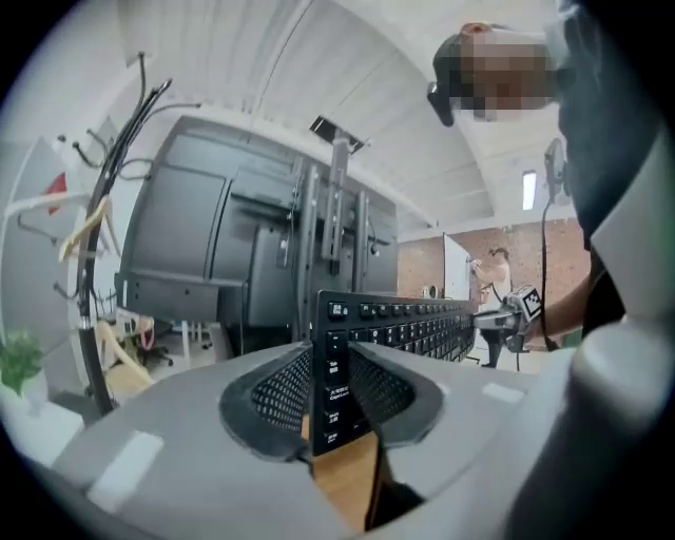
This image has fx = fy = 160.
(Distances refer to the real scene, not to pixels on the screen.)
- point <302, 312>–point <408, 178> distance: 288 cm
- point <190, 281> depth (from camera): 34 cm
- line length point <207, 258> to point <274, 312>: 25 cm
- point <216, 194> z-depth: 40 cm
- point <207, 258> camera range: 38 cm
